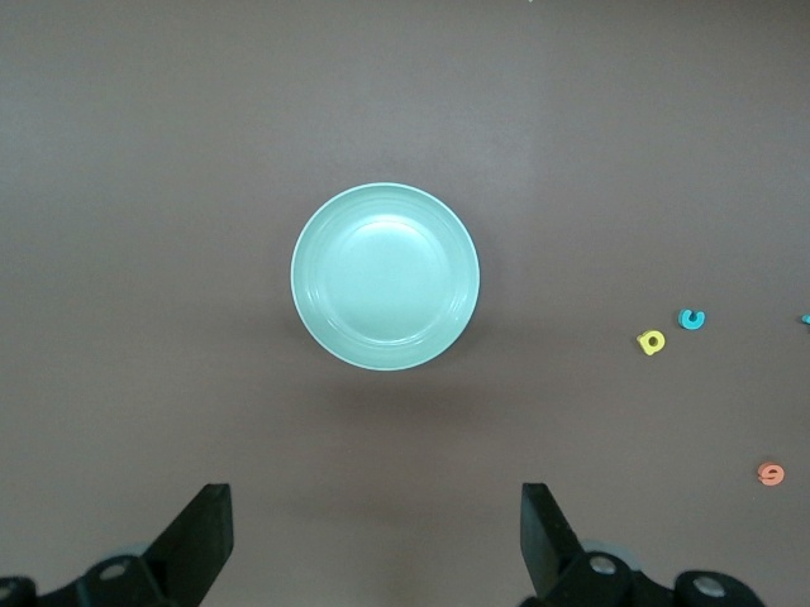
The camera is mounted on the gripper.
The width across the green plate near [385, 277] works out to 20 centimeters.
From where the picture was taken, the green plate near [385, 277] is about 53 centimeters away.
